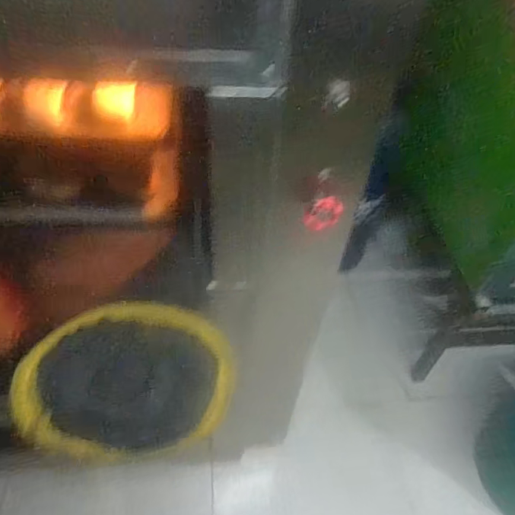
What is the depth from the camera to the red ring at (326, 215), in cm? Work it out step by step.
Opposite edges: (304, 213), (342, 213)
Real size across the line of sight ≈ 5.1 cm
Size in pixels = 342 - 304 = 38 px
Focal length ≈ 430 px
Distance from the camera = focal length × real size / size in pixels = 430 × 5.1 / 38 = 57.7 cm
